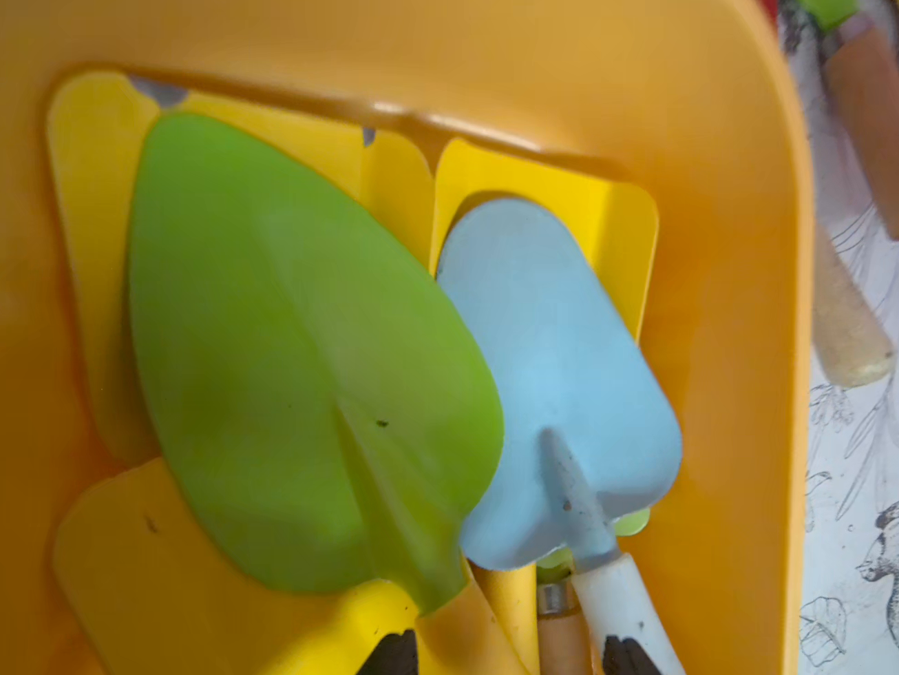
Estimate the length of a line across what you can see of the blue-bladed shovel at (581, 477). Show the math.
Real size ≈ 5.7 cm
Opposite edges: (487, 490), (680, 465)
Size in pixels = √((680 − 487)² + (490 − 465)²) = 195 px
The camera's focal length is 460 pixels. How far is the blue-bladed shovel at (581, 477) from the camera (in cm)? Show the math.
Depth = focal length × real size ÷ size in pixels = 460 × 5.7 ÷ 195 = 13.4 cm
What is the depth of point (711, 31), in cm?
10.0
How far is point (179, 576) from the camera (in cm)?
9.4
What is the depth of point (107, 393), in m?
0.09
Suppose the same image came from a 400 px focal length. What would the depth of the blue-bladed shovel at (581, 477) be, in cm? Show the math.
Depth = focal length × real size ÷ size in pixels = 400 × 5.7 ÷ 195 = 11.7 cm
